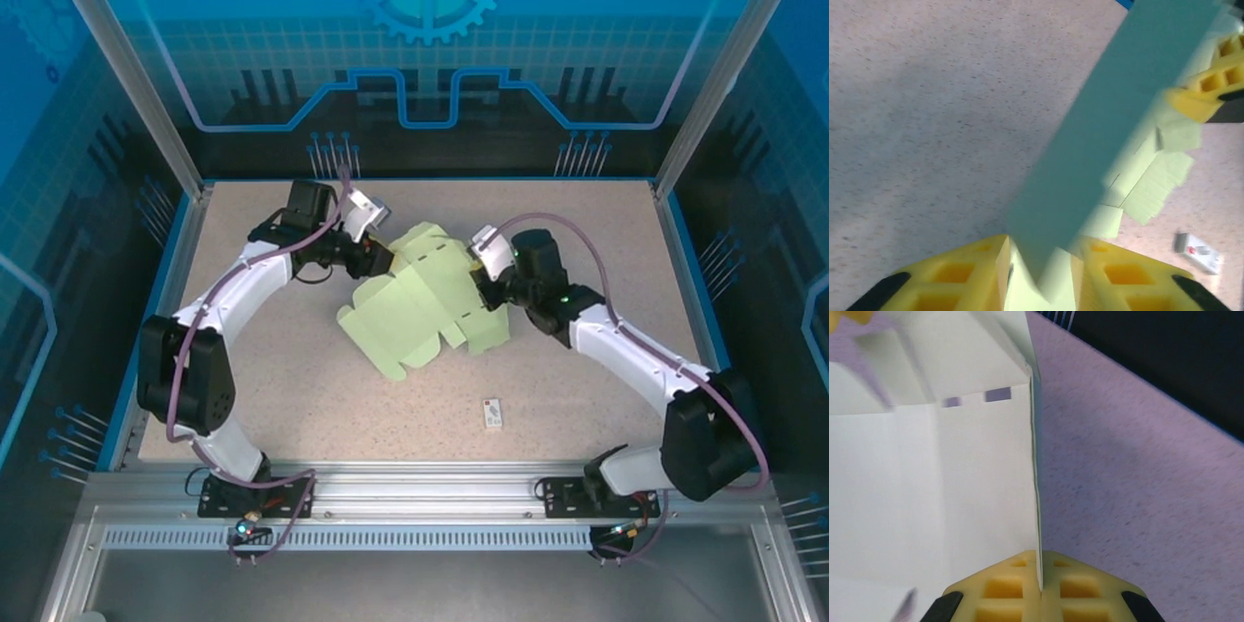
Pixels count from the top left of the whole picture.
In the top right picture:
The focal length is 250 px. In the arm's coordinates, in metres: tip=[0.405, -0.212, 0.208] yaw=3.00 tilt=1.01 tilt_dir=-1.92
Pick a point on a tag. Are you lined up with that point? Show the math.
Tag: pixel (1198, 248)
Going straight down, the gripper lands at: (980, 275)
Offset right in the image ≈ 0.287 m
Offset up in the image ≈ 0.040 m
Image right, in the arm's axes = (cos(yaw), sin(yaw)) = (cos(3.00), sin(3.00)) = (-0.990, 0.141)
Image up, in the arm's axes = (-sin(yaw), cos(yaw)) = (-0.141, -0.990)
Move = offset right × image right + offset up × image up = 0.287 × (-0.990, 0.141) + 0.040 × (-0.141, -0.990) = (-0.290, 0.001) m
New position = tip + move = (0.405, -0.212) + (-0.290, 0.001) = (0.115, -0.211) m
Distance to move = √((-0.290)² + 0.001²) = 0.290 m
Lined up (within 0.02 m)? 0.290 ≥ 0.02, so no
